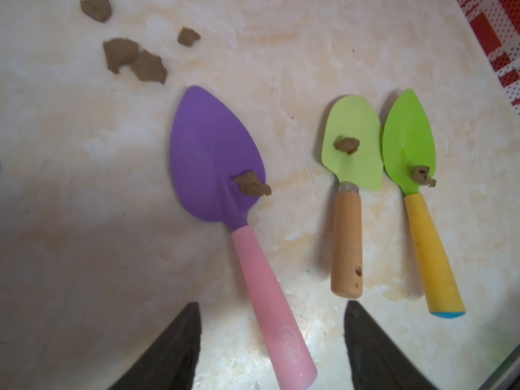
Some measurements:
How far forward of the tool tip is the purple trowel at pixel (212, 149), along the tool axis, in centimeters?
11.8 centimeters
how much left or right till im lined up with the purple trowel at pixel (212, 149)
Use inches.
Left: 1.9 inches
